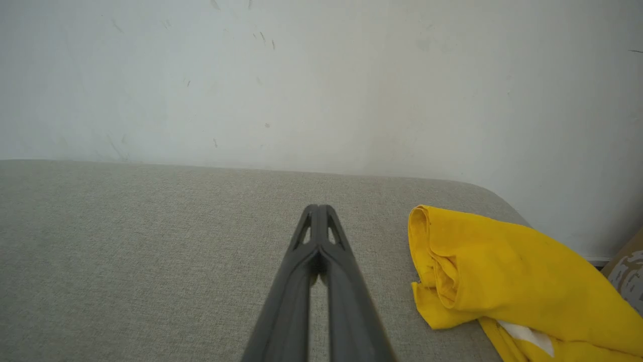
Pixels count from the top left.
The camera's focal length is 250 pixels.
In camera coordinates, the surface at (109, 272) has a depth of nine inches.
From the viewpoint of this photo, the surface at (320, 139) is twenty-one inches away.
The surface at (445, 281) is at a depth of eight inches.
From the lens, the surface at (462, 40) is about seventeen inches away.
